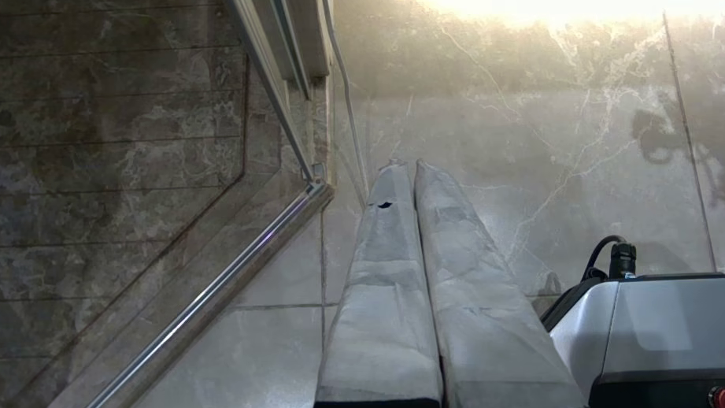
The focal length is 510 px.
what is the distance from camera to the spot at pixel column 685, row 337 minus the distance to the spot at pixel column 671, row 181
-29.3 cm
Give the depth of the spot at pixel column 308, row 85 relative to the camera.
72.4 cm
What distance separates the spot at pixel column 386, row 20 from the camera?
83.8 cm
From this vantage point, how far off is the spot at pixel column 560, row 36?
82.5 cm
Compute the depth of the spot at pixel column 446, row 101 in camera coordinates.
79.8 cm
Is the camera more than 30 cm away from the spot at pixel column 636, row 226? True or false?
true
